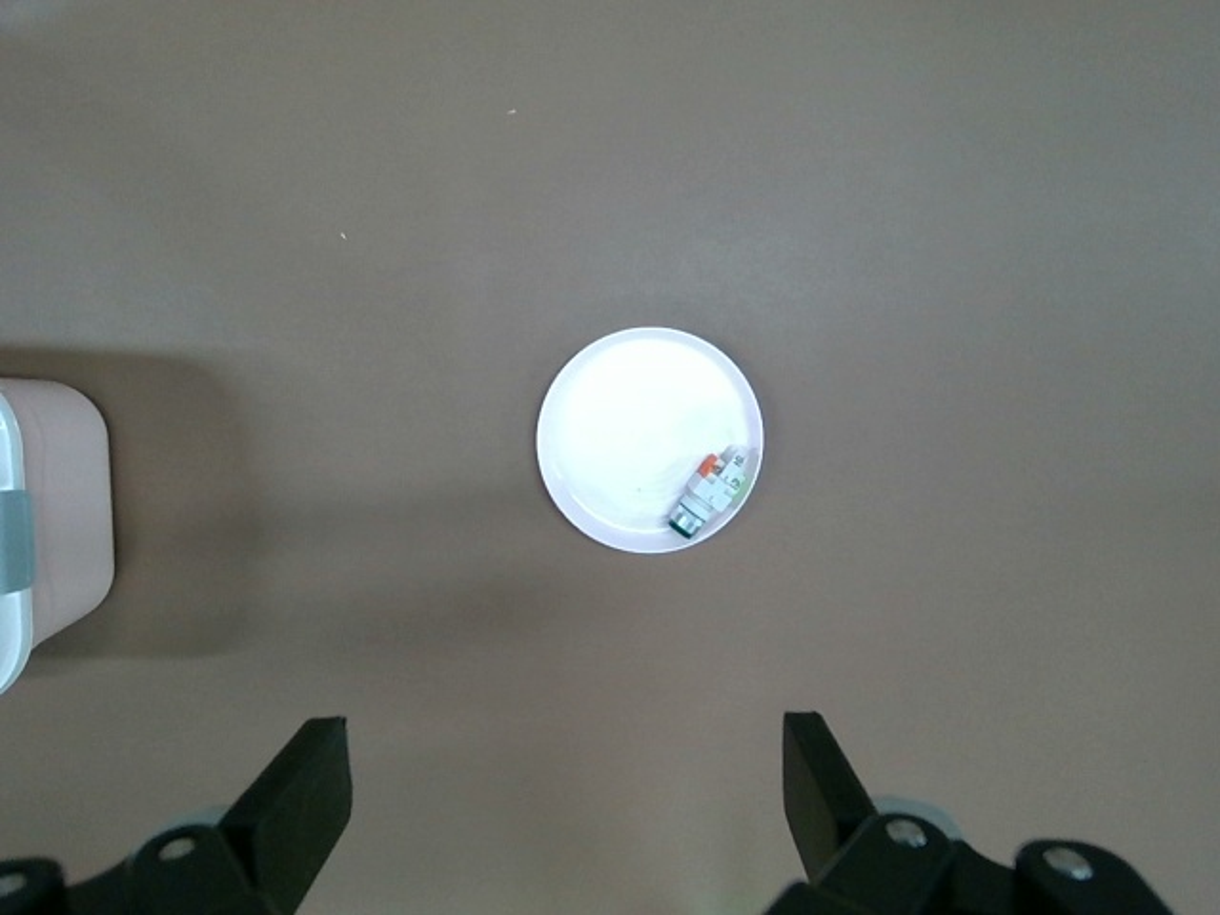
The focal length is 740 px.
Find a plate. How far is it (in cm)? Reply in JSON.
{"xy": [650, 401], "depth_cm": 61.1}
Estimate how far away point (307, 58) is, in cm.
57.5
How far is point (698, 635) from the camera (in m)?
0.64
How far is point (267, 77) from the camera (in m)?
0.57
